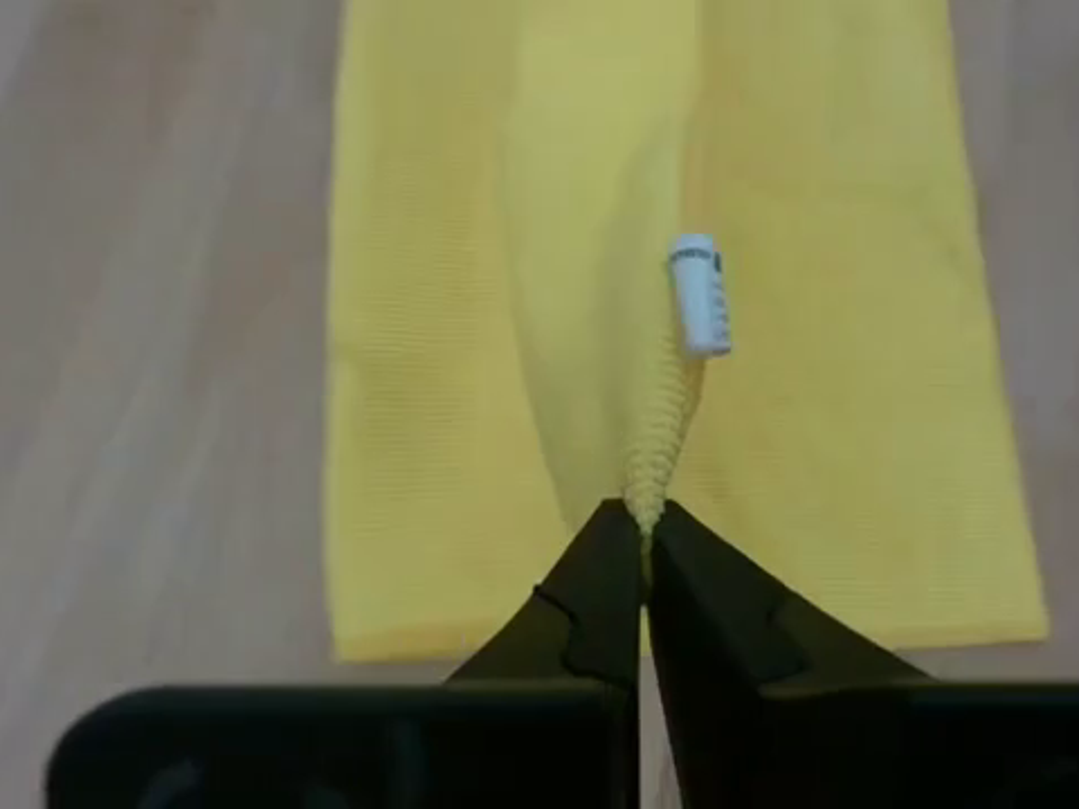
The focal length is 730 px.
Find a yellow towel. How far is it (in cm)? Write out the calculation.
Position in the image: (727, 115)
Edge pixels: (328, 331), (989, 313)
Apparent size = √((989 − 328)² + (331 − 313)²) = 661 px
Physical size ≈ 21.9 cm
Depth = focal length × physical size / apparent size = 730 × 21.9 / 661 = 24.2 cm
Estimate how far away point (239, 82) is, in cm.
22.9
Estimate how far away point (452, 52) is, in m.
0.240
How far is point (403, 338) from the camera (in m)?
0.212
